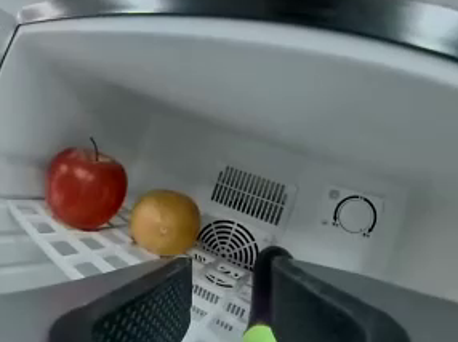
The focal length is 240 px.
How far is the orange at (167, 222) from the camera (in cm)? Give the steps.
Physical size: about 6.0 cm
Edge pixels: (132, 211), (198, 233)
Size in pixels = sqrt((198 - 132)^2 + (233 - 211)^2) = 70 px
Depth = focal length * physical size / size in pixels = 240 * 6.0 / 70 = 20.6 cm
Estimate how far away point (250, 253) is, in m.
0.25
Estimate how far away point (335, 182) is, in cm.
24.5
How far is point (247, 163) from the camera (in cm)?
28.5
